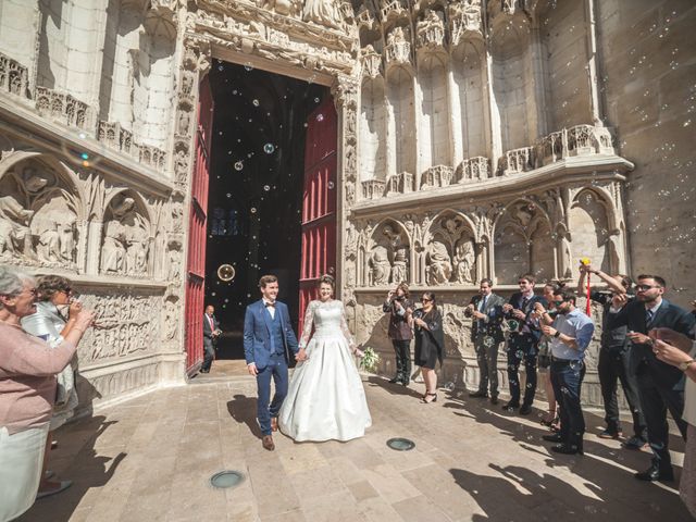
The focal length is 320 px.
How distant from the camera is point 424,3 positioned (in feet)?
26.5

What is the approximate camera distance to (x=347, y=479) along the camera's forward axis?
10.1 ft

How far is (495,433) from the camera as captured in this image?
4.22 metres

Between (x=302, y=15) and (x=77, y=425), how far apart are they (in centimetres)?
985

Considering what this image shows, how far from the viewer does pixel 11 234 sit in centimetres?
427

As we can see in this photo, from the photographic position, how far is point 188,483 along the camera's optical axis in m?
3.01

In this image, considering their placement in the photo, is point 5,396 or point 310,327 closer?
point 5,396

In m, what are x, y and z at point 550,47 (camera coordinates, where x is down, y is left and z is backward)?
(-4.60, -4.37, -6.95)

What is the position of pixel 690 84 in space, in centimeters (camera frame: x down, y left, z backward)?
(-273, -529, -499)

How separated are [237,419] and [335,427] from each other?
166 centimetres

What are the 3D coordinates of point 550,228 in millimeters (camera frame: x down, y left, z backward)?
(-605, -3823, -6086)

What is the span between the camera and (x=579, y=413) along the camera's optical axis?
364 centimetres

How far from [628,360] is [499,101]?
6068 millimetres

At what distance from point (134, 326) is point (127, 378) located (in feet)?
3.01

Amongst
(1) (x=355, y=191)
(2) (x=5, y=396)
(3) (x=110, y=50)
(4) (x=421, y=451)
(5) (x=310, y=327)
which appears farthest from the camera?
(1) (x=355, y=191)

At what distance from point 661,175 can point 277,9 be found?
891cm

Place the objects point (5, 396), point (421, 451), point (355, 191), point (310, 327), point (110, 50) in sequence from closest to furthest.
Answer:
point (5, 396) → point (421, 451) → point (310, 327) → point (110, 50) → point (355, 191)

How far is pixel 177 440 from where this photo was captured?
3.97m

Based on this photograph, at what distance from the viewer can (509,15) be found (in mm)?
6945

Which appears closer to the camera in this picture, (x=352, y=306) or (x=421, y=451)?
(x=421, y=451)

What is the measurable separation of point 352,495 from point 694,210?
622cm

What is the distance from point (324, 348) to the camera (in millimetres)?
4297

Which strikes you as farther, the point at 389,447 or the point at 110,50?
the point at 110,50
